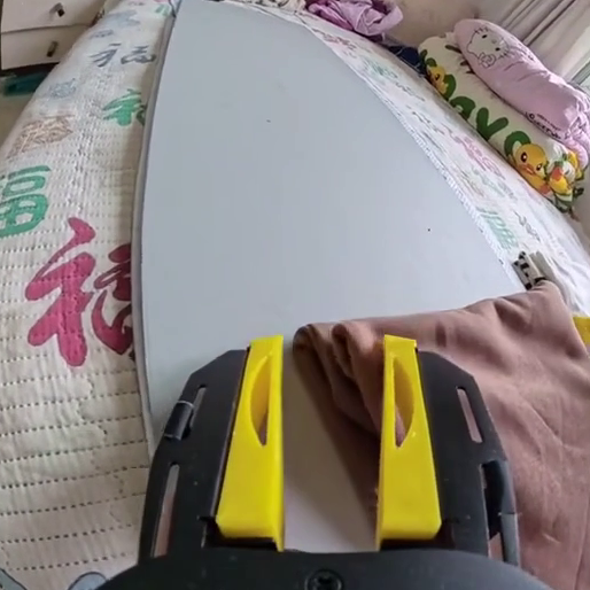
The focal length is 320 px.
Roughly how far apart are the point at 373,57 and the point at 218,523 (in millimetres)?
1532

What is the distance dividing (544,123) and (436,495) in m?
1.509

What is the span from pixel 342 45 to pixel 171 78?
1.007m

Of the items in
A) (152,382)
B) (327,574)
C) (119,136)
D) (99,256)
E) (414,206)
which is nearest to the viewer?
(327,574)

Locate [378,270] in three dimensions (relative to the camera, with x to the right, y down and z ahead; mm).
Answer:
(75, -23, 286)

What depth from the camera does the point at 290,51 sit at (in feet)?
2.219

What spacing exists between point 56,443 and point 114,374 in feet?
0.172

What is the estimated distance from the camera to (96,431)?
5.92 inches

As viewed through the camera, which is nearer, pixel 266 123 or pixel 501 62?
pixel 266 123

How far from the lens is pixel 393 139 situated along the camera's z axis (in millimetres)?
532

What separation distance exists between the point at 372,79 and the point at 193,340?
3.271ft

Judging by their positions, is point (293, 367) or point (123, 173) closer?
point (293, 367)

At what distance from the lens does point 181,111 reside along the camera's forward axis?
33.1cm

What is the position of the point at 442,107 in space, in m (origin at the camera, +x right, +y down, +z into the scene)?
(0.559, -0.766, 1.089)

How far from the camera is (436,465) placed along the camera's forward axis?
65 mm

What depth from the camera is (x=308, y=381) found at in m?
0.194

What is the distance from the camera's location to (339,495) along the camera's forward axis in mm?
158

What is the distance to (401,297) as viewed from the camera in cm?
27.8

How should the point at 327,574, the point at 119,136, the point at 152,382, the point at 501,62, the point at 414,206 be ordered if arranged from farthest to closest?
the point at 501,62
the point at 414,206
the point at 119,136
the point at 152,382
the point at 327,574

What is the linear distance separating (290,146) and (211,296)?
9.50 inches

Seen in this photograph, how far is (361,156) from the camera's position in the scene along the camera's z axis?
0.423 metres

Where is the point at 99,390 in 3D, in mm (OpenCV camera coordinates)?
(-115, 52, 163)
